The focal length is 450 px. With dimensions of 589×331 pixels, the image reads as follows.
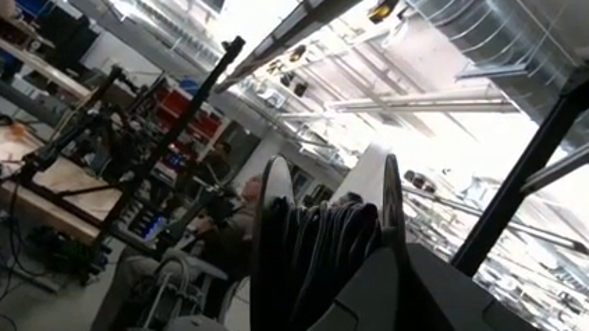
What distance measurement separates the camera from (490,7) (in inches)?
98.90

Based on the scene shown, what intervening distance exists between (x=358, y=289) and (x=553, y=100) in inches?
123.43

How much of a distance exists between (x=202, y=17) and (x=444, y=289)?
595.7 centimetres

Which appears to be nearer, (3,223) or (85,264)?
(3,223)

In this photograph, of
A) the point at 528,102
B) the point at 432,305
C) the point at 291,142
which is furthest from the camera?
the point at 291,142

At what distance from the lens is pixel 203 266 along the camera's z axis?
2374 millimetres

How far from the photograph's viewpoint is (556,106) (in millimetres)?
701

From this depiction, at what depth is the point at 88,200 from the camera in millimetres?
2250

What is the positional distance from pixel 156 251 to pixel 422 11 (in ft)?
6.638

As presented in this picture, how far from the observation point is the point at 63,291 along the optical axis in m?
3.061

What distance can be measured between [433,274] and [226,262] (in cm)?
242.9

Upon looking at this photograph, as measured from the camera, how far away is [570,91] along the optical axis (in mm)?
687

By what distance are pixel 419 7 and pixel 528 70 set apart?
0.771m

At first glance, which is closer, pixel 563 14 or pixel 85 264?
pixel 563 14

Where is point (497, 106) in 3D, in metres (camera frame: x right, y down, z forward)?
(1.639, -0.480, 3.479)

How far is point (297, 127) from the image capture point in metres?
5.753

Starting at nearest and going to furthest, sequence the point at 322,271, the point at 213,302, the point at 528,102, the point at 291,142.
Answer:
1. the point at 322,271
2. the point at 213,302
3. the point at 528,102
4. the point at 291,142

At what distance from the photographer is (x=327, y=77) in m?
5.593

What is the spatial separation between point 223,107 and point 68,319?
11.008 feet

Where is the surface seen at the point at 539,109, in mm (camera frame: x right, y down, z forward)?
(1615, -376, 2805)

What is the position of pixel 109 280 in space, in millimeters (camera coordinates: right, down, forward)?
(-1372, 865, 3526)

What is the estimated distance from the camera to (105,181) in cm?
267.0

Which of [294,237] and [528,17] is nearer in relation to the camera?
[294,237]
